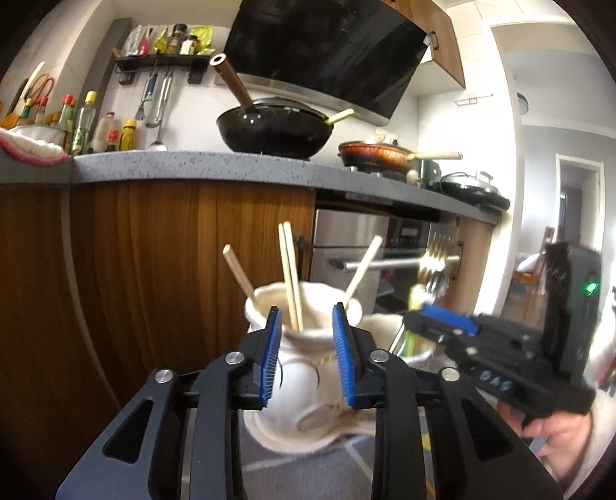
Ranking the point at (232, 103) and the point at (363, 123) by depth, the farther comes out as the point at (363, 123).
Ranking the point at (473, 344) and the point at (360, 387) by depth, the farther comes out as the point at (473, 344).
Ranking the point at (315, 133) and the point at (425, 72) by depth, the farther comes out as the point at (425, 72).
